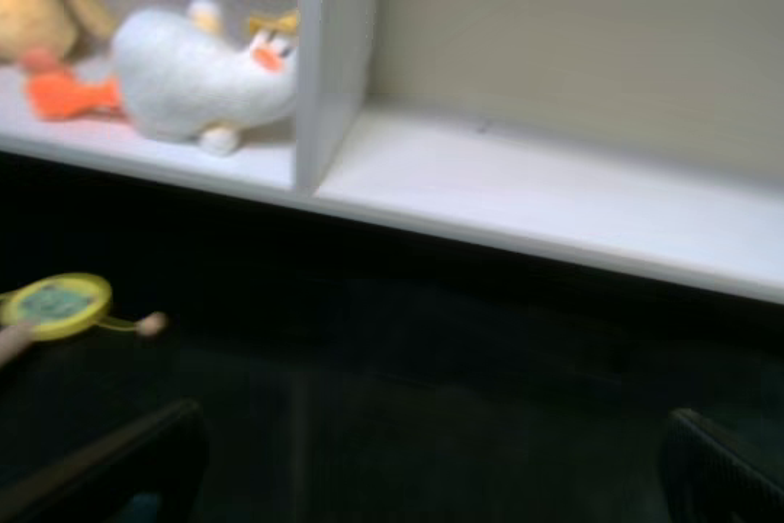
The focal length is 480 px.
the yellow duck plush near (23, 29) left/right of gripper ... left
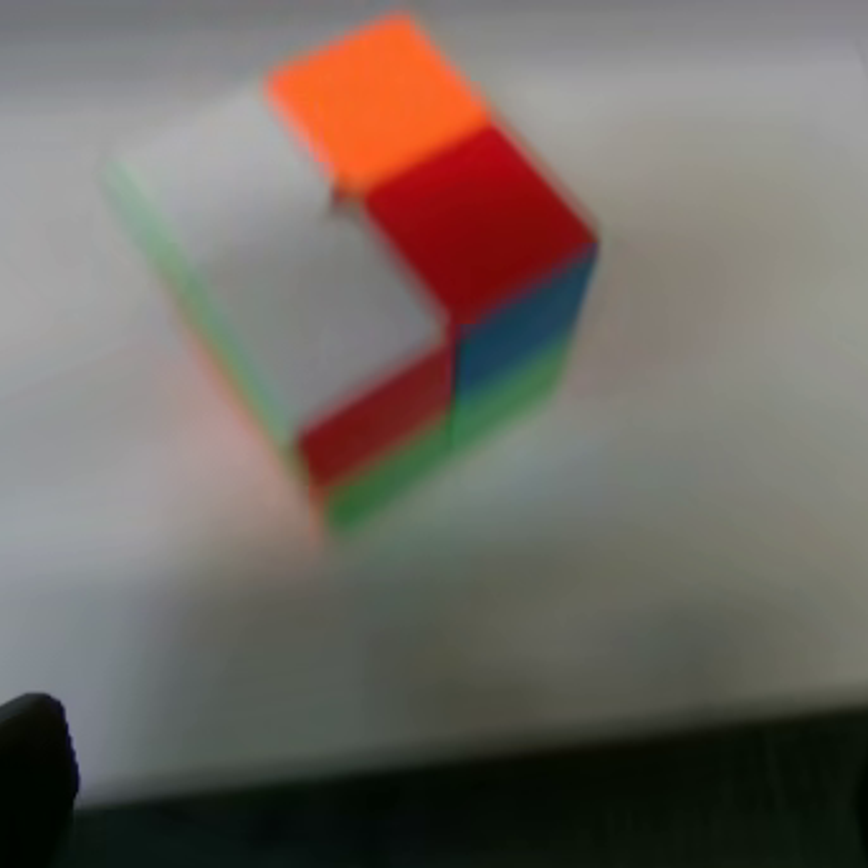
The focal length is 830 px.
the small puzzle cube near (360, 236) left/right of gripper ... left
